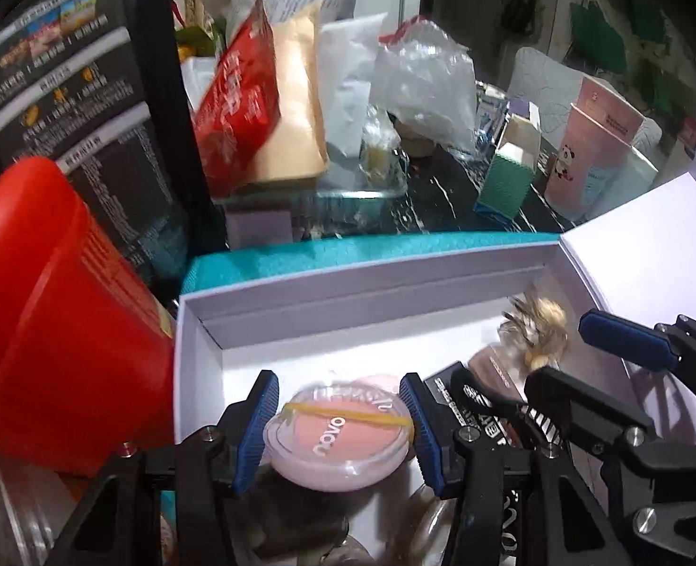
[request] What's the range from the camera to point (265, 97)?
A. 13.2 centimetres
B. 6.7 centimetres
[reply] A
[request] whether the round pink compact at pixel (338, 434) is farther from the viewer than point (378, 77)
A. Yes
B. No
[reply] B
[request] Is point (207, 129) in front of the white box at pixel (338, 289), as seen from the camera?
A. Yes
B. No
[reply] B
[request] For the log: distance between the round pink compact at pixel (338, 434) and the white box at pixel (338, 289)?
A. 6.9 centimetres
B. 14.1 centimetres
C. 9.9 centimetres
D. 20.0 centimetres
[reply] A
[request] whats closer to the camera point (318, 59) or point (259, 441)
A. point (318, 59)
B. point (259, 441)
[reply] B
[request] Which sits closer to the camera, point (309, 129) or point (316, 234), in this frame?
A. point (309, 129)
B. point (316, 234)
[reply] A
